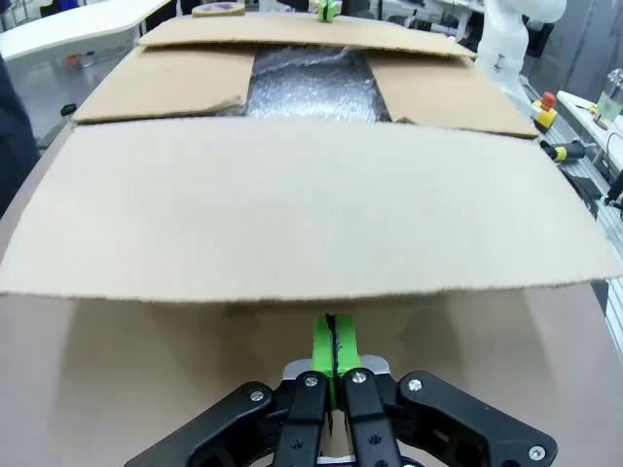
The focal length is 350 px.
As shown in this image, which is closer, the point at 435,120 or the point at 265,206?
the point at 265,206

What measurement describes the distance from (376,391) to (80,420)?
18.5 centimetres

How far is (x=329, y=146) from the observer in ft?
0.617

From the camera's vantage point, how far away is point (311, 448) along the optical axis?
0.085 metres

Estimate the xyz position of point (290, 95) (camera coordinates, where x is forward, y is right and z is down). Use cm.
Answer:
(28.3, -1.5, -12.0)

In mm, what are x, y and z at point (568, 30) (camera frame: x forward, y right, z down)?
(2291, 2529, -2005)

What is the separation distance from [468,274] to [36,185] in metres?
0.397

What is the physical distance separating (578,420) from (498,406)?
80 millimetres

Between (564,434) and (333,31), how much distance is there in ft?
1.337

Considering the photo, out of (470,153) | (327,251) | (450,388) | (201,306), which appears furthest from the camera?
(201,306)

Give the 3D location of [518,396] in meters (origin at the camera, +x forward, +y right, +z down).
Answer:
(0.197, 0.147, 0.111)

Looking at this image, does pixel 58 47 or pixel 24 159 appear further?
pixel 58 47

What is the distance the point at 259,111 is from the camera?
0.894 feet

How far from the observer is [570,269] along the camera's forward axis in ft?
0.470

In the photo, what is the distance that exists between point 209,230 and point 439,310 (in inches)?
7.01

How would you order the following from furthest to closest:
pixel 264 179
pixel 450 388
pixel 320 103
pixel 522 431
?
pixel 320 103
pixel 264 179
pixel 450 388
pixel 522 431

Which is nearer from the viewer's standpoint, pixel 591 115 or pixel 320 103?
pixel 320 103

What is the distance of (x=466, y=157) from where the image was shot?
196 millimetres

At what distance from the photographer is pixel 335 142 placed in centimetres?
19.1

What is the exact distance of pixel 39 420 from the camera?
0.513ft

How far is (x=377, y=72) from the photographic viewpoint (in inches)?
11.31

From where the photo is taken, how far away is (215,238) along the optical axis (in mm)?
140

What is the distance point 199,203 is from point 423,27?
2357 millimetres
